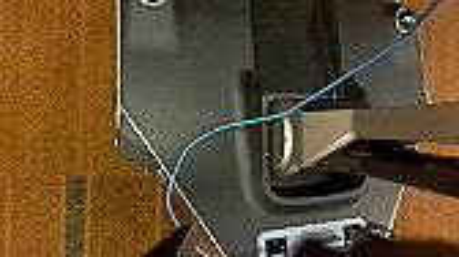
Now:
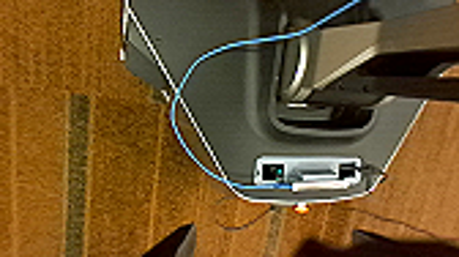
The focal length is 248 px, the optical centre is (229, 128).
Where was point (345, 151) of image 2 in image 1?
[346, 213]
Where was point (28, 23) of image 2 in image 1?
[26, 115]
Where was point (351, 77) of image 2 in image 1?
[336, 157]
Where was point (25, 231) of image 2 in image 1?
out of view
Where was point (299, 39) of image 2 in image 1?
[282, 120]
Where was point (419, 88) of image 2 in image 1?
[399, 173]
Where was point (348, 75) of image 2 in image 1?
[333, 154]
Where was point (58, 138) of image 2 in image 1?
[54, 223]
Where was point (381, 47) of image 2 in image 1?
[358, 133]
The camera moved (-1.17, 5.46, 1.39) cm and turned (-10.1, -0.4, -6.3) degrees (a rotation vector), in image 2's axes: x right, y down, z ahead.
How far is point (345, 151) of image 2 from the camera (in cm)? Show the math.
In image 1: (346, 213)
Lens distortion: small
Without the rotation = (346, 213) rotated by (10.1, 0.4, 6.3) degrees = (335, 178)
Shift in y = 178 − 151 = 27 px
Pixels from centre = 178 − 128 = 50 px
Depth = (focal length × move down − pixels from centre × move ahead) / shift = (248 × 5.46 − 50 × 1.39) / 27 = (1354.08 − 69.5) / 27 = 1284.58 / 27 = 47.6 cm
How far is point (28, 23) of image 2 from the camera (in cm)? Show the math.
In image 1: (26, 115)
Lens distortion: small
Without the rotation = (26, 115) rotated by (10.1, 0.4, 6.3) degrees = (27, 48)
Shift in y = 48 − 23 = 25 px
Pixels from centre = 48 − 128 = -80 px
Depth = (focal length × move down − pixels from centre × move ahead) / shift = (248 × 5.46 − (-80) × 1.39) / 25 = (1354.08 − (-111.2)) / 25 = 1465.28 / 25 = 58.6 cm
